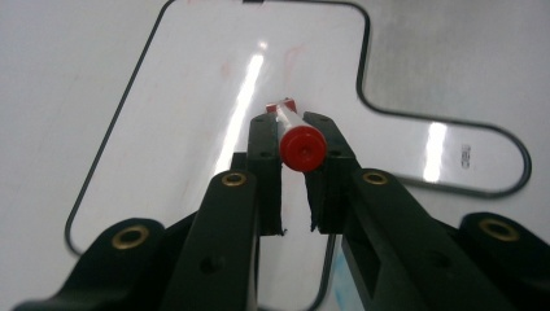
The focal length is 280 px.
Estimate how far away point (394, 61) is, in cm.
18.5
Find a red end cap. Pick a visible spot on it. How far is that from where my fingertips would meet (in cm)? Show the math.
Where the fingertips would meet: at (287, 143), depth: about 10.8 cm
Red end cap: at (302, 145), depth: about 8.2 cm
Forward = object depth - fingertip depth = 8.2 - 10.8 = -2.6 cm
Right of the fingertips: about 0.3 cm
Down from the fingertips: about 0.2 cm
Total distance = sqrt(forward^2 + right^2 + down^2) = sqrt((-2.6)^2 + 0.3^2 + 0.2^2) = 2.6 cm
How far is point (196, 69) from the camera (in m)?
0.200
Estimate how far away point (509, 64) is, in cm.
17.4
